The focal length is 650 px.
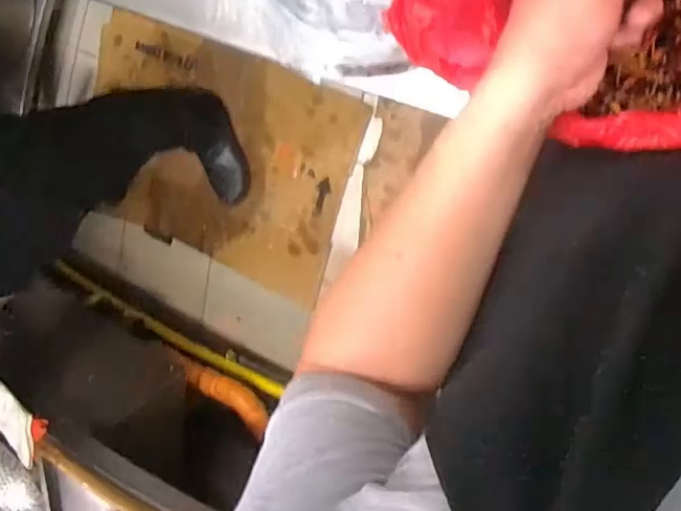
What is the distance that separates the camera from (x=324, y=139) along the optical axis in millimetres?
1387

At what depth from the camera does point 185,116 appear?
147.5 cm

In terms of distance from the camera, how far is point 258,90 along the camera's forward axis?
1.400 metres

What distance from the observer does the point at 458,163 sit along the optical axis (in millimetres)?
342

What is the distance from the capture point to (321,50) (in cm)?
48.2

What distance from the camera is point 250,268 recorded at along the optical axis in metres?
1.546

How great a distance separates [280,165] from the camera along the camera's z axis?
146.9cm
